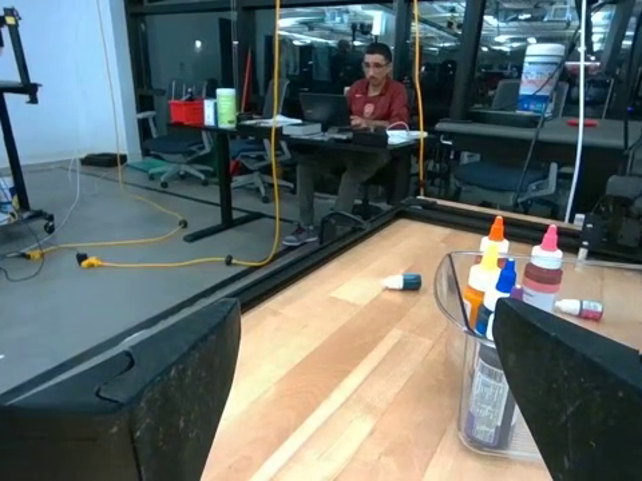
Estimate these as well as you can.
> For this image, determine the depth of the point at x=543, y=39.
approx. 1.36 m
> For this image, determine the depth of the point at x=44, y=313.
approx. 2.12 m
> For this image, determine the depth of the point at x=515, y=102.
approx. 1.41 m
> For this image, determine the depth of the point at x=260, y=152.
approx. 3.79 m
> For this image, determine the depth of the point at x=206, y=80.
approx. 4.32 m
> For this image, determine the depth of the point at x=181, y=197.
approx. 4.09 m
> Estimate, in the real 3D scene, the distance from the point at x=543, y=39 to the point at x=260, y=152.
approx. 2.73 m
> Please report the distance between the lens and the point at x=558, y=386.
approx. 0.08 m
